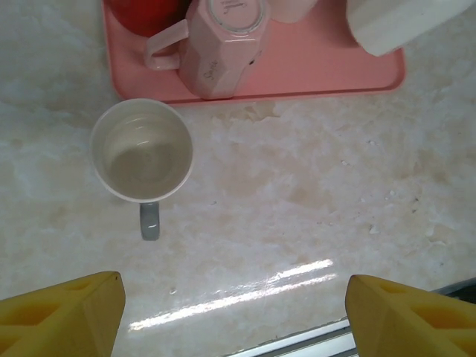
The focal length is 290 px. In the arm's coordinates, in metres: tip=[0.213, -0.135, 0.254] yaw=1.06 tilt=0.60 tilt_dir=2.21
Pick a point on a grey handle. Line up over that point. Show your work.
Grey handle: at (149, 210)
Spot straight below the gripper: (176, 230)
Offset right in the image ≈ -0.028 m
Offset up in the image ≈ 0.023 m
Image right, in the arm's axes = (cos(yaw), sin(yaw)) = (cos(1.06), sin(1.06)) = (0.489, 0.872)
Image up, in the arm's axes = (-sin(yaw), cos(yaw)) = (-0.872, 0.489)
Move = offset right × image right + offset up × image up = -0.028 × (0.489, 0.872) + 0.023 × (-0.872, 0.489) = (-0.034, -0.013) m
New position = tip + move = (0.213, -0.135) + (-0.034, -0.013) = (0.179, -0.148) m
Length of the move = √((-0.034)² + (-0.013)²) = 0.036 m
Lined up already (within 0.02 m)? 0.036 ≥ 0.02, so no
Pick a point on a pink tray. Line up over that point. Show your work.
Pink tray: at (313, 57)
Spot straight below the gripper: (176, 230)
Offset right in the image ≈ 0.170 m
Offset up in the image ≈ 0.219 m
Image right, in the arm's axes = (cos(yaw), sin(yaw)) = (cos(1.06), sin(1.06)) = (0.489, 0.872)
Image up, in the arm's axes = (-sin(yaw), cos(yaw)) = (-0.872, 0.489)
Move = offset right × image right + offset up × image up = 0.170 × (0.489, 0.872) + 0.219 × (-0.872, 0.489) = (-0.108, 0.255) m
New position = tip + move = (0.213, -0.135) + (-0.108, 0.255) = (0.105, 0.120) m
Length of the move = √((-0.108)² + 0.255²) = 0.277 m
Lined up already (within 0.02 m)? 0.277 ≥ 0.02, so no
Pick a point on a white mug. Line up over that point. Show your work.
White mug: at (141, 140)
Spot straight below the gripper: (176, 230)
Offset right in the image ≈ -0.039 m
Offset up in the image ≈ 0.095 m
Image right, in the arm's axes = (cos(yaw), sin(yaw)) = (cos(1.06), sin(1.06)) = (0.489, 0.872)
Image up, in the arm's axes = (-sin(yaw), cos(yaw)) = (-0.872, 0.489)
Move = offset right × image right + offset up × image up = -0.039 × (0.489, 0.872) + 0.095 × (-0.872, 0.489) = (-0.102, 0.012) m
New position = tip + move = (0.213, -0.135) + (-0.102, 0.012) = (0.111, -0.123) m
Length of the move = √((-0.102)² + 0.012²) = 0.103 m
Lined up already (within 0.02 m)? 0.103 ≥ 0.02, so no
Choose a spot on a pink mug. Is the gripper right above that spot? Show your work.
Pink mug: at (224, 33)
Spot straight below the gripper: (176, 230)
Offset right in the image ≈ 0.026 m
Offset up in the image ≈ 0.166 m
Image right, in the arm's axes = (cos(yaw), sin(yaw)) = (cos(1.06), sin(1.06)) = (0.489, 0.872)
Image up, in the arm's axes = (-sin(yaw), cos(yaw)) = (-0.872, 0.489)
Move = offset right × image right + offset up × image up = 0.026 × (0.489, 0.872) + 0.166 × (-0.872, 0.489) = (-0.132, 0.104) m
New position = tip + move = (0.213, -0.135) + (-0.132, 0.104) = (0.081, -0.031) m
Length of the move = √((-0.132)² + 0.104²) = 0.168 m
Lined up (within 0.02 m)? 0.168 ≥ 0.02, so no
